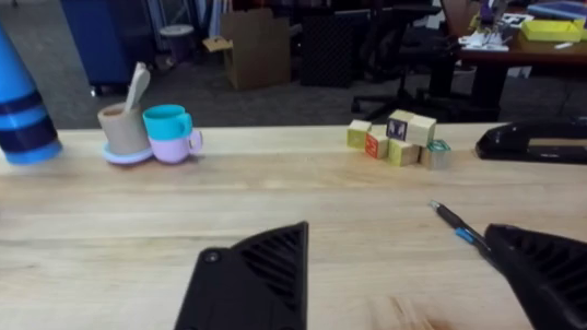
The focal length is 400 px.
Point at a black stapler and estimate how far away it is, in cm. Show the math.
Pixel: (570, 141)
Edges: (547, 162), (549, 120)
Span in pixels = √((549 − 547)² + (162 − 120)²) = 42 px
Actual span ≈ 5.9 cm
Distance from the camera = focal length × actual span / span in pixels = 400 × 5.9 / 42 = 56.2 cm
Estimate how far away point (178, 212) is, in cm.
47.8
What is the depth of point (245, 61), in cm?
311.2
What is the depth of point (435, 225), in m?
0.454
